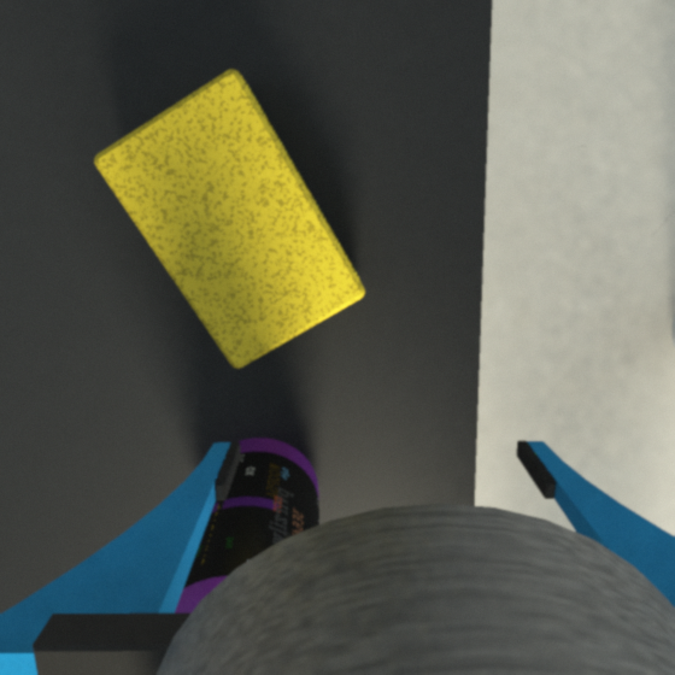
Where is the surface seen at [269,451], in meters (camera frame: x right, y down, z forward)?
(-0.034, 0.057, 0.284)

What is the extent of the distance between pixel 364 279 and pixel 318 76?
3.68 inches

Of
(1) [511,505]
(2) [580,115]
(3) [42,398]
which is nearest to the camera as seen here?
(2) [580,115]

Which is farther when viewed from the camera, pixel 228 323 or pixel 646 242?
pixel 646 242

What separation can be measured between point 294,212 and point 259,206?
0.046 ft

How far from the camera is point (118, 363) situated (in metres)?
0.282

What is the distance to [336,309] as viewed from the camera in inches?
9.43

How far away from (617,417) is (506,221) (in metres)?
0.125

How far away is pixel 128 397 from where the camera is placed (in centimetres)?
28.7

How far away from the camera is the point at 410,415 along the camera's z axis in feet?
0.975

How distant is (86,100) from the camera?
0.248 m

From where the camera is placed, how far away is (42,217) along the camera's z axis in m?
0.261

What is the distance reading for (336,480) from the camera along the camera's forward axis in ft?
1.004

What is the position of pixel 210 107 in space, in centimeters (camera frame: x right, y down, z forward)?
(-4.9, -8.8, 21.5)

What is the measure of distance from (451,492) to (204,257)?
0.608 feet

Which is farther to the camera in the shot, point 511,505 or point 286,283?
point 511,505

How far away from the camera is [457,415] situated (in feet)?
0.979

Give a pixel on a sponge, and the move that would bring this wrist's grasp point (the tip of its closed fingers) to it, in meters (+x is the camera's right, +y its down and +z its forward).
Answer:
(232,219), offset (-0.053, -0.074, 0.089)
